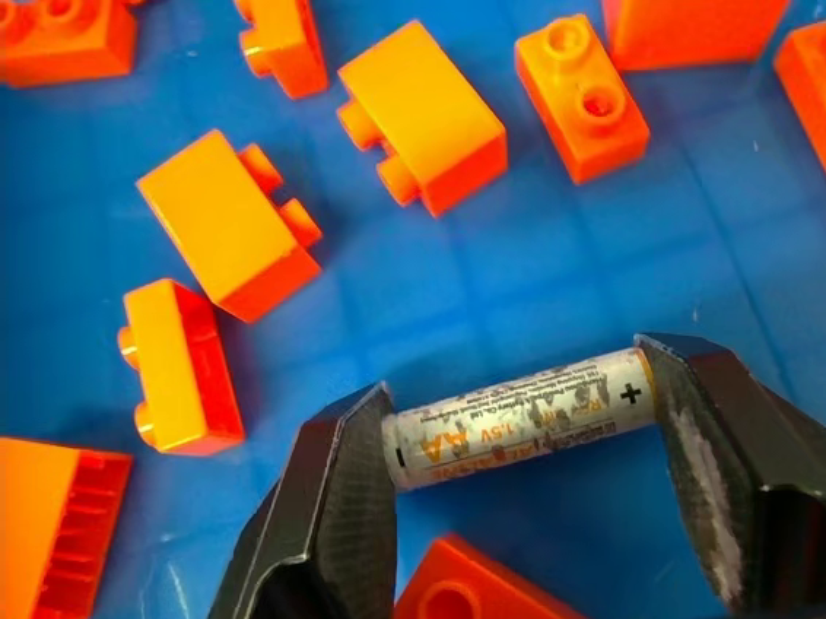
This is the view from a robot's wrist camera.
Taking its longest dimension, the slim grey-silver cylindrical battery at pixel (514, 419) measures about five centimetres.
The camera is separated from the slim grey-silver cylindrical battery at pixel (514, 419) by ten centimetres.
